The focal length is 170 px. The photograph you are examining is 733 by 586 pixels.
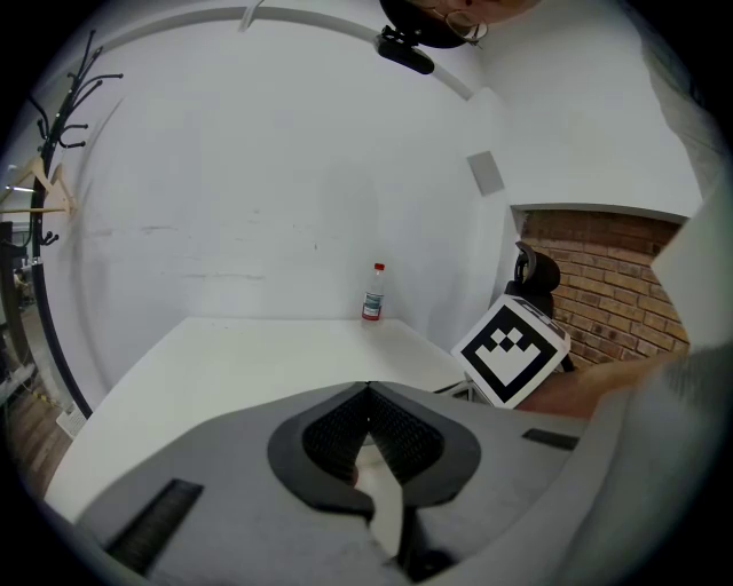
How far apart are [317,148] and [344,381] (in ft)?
2.354

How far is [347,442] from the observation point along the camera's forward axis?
0.079 meters

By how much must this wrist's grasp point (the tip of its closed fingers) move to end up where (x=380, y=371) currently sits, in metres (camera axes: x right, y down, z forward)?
(0.023, 0.139, 0.281)

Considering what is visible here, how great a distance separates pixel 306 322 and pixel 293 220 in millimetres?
352

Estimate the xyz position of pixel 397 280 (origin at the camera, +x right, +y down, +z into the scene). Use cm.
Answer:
(12.8, -4.5, 72.6)

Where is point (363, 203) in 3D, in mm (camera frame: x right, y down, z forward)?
(-16, -327, 597)

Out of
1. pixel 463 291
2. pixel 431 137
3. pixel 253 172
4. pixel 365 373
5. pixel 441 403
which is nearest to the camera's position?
pixel 441 403

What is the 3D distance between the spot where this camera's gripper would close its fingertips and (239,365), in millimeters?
364

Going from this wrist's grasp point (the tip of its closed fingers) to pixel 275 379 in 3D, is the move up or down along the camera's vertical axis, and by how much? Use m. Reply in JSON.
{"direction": "down", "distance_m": 0.124}

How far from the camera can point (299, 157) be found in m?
0.474

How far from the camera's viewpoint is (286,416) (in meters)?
0.062

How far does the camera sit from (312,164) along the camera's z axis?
0.496m

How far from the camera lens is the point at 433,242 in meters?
0.759

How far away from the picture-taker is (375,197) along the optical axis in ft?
1.997

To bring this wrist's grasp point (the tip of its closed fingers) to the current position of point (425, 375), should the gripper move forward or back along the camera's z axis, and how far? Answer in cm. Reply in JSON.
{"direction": "forward", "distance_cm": 28.0}

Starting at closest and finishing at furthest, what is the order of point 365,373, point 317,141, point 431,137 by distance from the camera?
1. point 365,373
2. point 317,141
3. point 431,137

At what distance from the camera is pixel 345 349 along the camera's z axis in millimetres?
461

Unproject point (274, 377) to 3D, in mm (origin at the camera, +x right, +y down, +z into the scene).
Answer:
(-192, 176, 307)

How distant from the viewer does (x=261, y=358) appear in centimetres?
35.1

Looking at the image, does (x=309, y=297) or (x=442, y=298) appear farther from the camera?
(x=442, y=298)

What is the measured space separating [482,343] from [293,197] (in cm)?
62.0

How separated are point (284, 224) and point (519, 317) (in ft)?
2.002

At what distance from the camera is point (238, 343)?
37.8 centimetres

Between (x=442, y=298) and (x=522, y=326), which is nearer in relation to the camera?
(x=522, y=326)

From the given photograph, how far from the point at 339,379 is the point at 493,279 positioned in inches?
36.04

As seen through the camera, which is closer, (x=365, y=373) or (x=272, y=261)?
(x=365, y=373)

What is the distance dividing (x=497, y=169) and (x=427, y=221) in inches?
20.41
